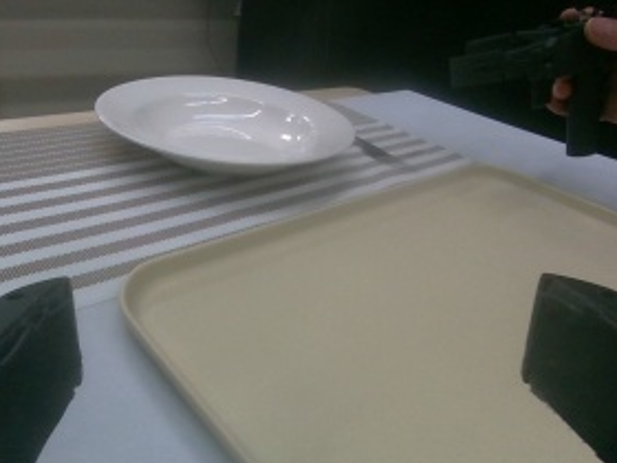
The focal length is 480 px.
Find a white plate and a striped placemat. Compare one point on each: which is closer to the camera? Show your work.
White plate: at (234, 126), depth ~ 45.6 cm
Striped placemat: at (60, 203), depth ~ 31.2 cm
Depths: 31.2 < 45.6
Answer: striped placemat
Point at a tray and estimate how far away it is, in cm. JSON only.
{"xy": [329, 325], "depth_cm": 24.1}
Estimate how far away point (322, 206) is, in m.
0.357
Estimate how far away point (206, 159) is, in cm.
32.1
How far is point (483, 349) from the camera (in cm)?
24.0
